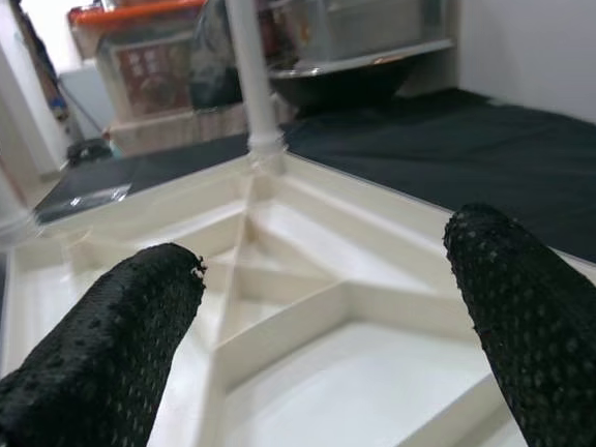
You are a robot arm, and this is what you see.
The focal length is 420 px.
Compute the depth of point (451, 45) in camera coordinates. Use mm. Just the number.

788

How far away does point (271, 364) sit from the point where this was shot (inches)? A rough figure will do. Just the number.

11

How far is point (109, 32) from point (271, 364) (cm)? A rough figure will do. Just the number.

101

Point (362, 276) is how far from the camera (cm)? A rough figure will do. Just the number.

33

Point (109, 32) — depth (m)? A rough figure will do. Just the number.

1.00

